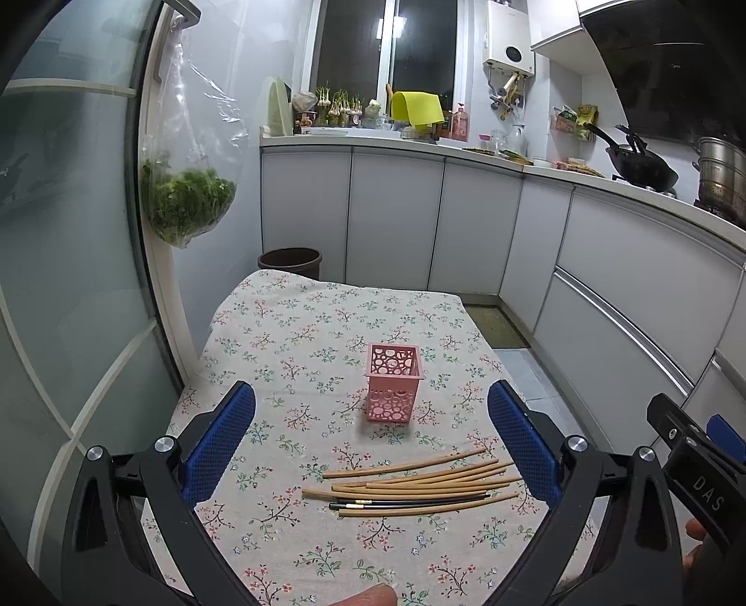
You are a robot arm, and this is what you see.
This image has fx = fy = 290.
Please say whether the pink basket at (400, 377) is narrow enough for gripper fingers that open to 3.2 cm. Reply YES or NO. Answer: NO
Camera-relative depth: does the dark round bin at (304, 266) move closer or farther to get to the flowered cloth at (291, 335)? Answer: closer
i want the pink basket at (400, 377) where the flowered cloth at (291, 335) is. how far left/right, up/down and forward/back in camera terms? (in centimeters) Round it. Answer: left by 21 cm / up by 3 cm / forward by 22 cm
